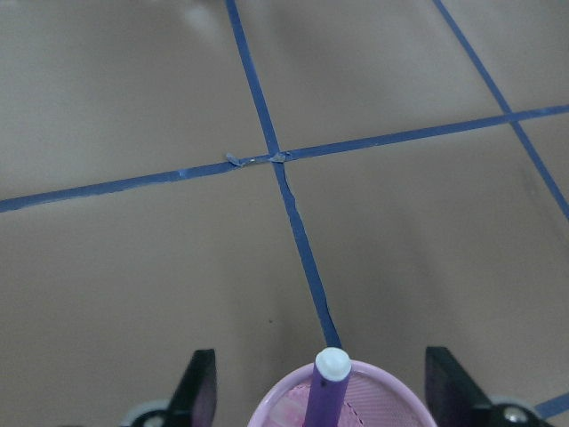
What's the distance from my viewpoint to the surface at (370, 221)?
13.3 in

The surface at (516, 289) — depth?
12.9 in

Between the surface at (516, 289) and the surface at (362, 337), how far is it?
5.4 in

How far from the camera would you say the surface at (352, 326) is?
11.7 in

